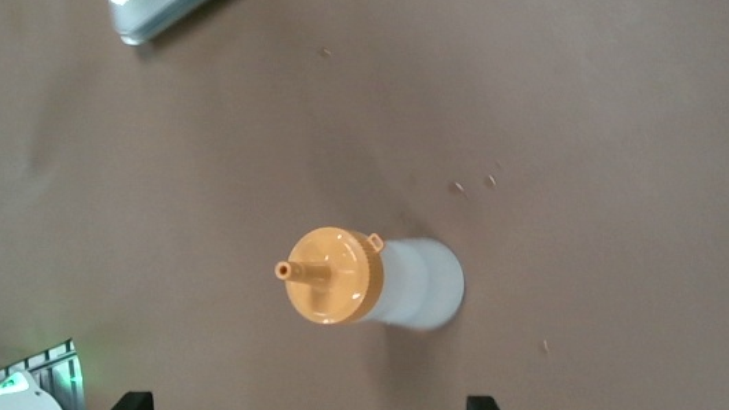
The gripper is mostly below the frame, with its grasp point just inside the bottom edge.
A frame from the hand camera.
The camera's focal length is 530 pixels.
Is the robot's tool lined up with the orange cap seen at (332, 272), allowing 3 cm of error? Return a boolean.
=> True
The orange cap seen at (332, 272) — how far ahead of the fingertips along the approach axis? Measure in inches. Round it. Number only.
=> 5
